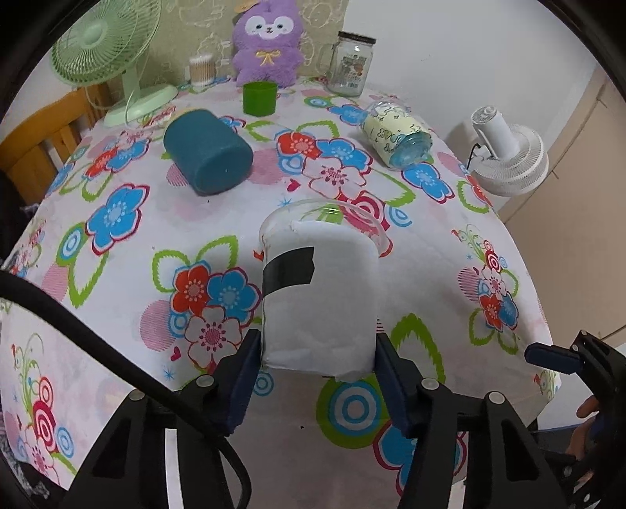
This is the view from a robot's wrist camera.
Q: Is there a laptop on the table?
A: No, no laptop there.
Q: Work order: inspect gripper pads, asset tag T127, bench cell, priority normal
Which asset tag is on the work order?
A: T127
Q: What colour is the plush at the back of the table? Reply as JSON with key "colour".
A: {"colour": "purple"}
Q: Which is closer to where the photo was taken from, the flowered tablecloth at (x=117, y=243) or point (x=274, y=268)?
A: Point (x=274, y=268) is the nearer one.
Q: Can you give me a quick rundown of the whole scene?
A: A wrist or gripper camera looks across a table covered in a floral cloth, with black gripper fingers on either side of a clear container that has white material inside and a black strip on it. Further back are various cups and jars, a purple plush toy and a green fan. A white fan sits off to the right, and there's a wooden chair at the left.
